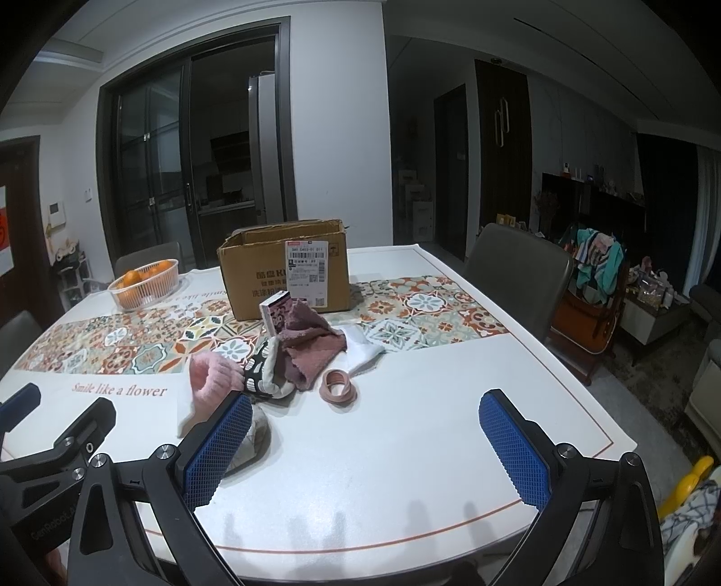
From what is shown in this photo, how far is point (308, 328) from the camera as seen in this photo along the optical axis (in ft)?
1.28

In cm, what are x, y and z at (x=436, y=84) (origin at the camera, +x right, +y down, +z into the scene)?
(92.0, -289.4, 258.3)

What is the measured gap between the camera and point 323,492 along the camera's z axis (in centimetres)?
21.4

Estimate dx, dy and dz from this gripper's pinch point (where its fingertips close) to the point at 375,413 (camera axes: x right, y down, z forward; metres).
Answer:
(0.011, 0.080, 0.174)

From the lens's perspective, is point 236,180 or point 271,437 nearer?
point 271,437

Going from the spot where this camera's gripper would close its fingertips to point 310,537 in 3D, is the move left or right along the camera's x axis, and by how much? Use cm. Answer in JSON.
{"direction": "left", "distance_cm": 4.6}

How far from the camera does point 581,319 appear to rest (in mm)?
1202

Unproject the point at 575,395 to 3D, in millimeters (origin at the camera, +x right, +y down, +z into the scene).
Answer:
(286, 114, 283)

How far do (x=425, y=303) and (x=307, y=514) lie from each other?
43.3cm

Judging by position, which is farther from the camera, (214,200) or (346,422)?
(214,200)

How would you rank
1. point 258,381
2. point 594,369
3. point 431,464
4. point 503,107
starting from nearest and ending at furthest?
point 431,464, point 258,381, point 594,369, point 503,107

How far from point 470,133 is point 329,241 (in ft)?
9.06

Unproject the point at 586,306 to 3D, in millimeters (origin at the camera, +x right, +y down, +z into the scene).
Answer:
(1202, -25, 1148)

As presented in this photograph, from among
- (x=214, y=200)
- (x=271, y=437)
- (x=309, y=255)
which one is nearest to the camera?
(x=271, y=437)

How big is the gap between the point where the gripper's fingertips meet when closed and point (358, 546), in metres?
0.16

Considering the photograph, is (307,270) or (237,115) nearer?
(307,270)

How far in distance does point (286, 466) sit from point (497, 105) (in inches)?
121.91

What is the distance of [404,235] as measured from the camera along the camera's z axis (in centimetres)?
367.5

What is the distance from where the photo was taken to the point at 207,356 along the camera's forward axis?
0.29m

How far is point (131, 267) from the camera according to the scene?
81.0 centimetres

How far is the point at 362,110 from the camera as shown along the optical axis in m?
1.34

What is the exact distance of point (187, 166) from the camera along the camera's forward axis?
1374mm

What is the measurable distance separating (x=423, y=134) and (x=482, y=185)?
1550 mm

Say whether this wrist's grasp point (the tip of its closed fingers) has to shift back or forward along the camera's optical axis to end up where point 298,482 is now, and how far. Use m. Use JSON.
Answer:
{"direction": "forward", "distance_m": 0.095}

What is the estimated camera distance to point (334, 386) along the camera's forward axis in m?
0.34

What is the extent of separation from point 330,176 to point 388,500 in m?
1.64

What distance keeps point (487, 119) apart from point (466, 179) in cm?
75.8
